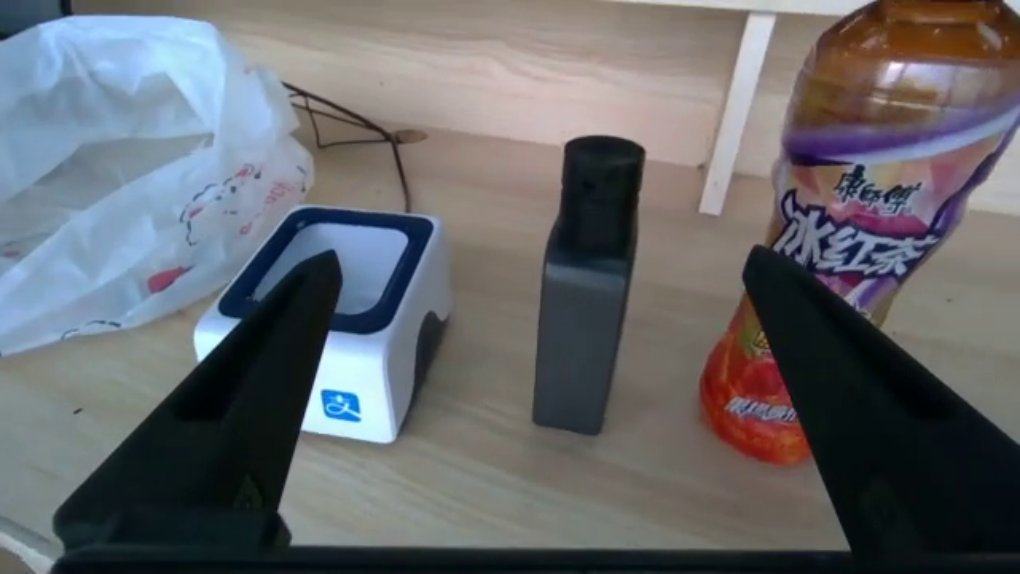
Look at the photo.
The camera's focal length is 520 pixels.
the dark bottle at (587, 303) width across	1.3 inches
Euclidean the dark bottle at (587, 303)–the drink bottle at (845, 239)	3.5 inches
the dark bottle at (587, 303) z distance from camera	7.8 inches
